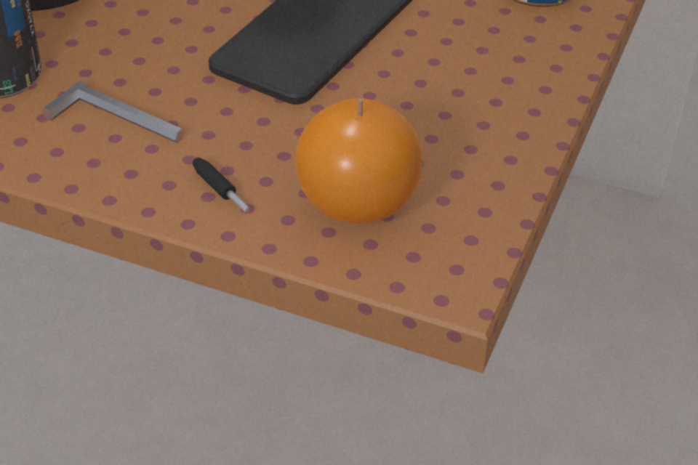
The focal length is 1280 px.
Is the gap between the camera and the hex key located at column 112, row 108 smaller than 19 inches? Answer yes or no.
no

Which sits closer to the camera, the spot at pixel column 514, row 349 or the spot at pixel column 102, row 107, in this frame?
the spot at pixel column 102, row 107

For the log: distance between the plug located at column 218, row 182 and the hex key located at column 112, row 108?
~3.9 inches

